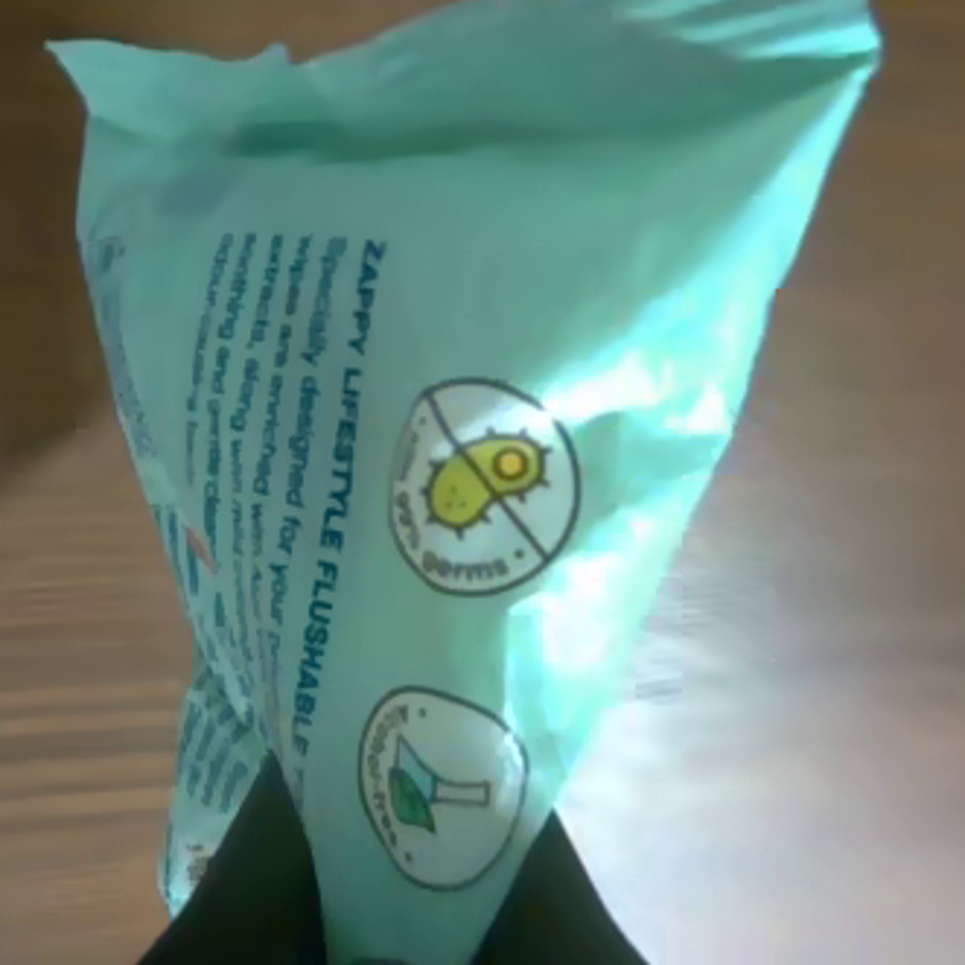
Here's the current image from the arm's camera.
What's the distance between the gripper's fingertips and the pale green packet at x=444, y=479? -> About 47 mm from the pale green packet at x=444, y=479.
